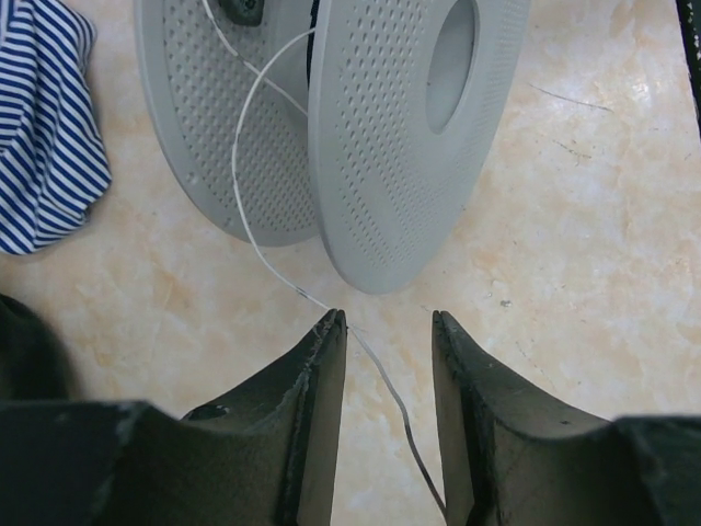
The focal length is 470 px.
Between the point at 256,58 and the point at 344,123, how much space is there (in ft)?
0.23

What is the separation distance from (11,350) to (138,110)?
0.23 metres

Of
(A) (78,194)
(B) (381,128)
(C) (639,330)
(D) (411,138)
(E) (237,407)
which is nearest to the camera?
(E) (237,407)

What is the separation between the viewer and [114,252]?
0.45 meters

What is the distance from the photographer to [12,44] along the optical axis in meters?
0.42

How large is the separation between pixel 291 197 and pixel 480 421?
0.567ft

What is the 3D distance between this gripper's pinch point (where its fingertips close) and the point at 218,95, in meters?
0.10

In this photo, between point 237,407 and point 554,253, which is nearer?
point 237,407

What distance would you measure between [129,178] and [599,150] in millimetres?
406

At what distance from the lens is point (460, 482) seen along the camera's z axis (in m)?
0.08

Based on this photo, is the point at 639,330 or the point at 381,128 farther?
the point at 639,330

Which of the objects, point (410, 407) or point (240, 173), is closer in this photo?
point (240, 173)

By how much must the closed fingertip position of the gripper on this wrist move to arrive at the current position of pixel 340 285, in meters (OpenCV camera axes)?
(-0.020, 0.000, 0.252)

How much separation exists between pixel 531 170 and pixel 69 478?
38.4cm

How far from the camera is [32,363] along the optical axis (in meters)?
0.41

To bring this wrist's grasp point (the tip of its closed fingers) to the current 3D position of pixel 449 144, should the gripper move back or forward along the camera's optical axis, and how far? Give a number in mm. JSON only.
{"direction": "forward", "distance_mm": 66}

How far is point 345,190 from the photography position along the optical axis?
14.3cm

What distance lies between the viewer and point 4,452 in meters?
0.03

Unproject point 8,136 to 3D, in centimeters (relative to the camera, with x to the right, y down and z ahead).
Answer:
(-29.5, -11.0, 43.1)

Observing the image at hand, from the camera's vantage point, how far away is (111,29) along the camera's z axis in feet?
1.49

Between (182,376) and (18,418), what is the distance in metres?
0.42

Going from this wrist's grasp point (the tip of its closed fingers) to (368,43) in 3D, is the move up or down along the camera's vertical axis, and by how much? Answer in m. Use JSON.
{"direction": "up", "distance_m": 0.079}

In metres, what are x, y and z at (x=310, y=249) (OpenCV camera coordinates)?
(-0.033, -0.012, 0.407)

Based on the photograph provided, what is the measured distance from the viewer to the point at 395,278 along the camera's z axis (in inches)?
8.39

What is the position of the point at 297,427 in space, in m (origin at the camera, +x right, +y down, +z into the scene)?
(-0.008, 0.025, 0.072)

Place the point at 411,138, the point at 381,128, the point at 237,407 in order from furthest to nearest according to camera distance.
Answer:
the point at 411,138
the point at 381,128
the point at 237,407

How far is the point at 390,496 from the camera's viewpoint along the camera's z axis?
0.39 metres
